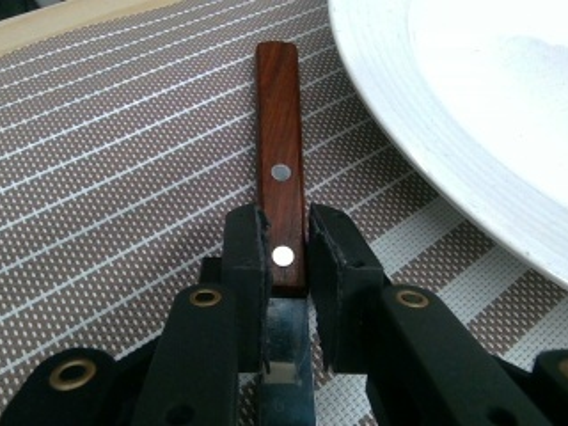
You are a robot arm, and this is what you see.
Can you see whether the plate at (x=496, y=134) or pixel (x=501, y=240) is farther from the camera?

The plate at (x=496, y=134)

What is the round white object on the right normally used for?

Serving or holding food

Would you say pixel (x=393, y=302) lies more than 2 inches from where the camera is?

Yes

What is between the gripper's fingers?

A utensil with a wooden handle

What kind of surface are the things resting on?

A woven, striped brown and white mat

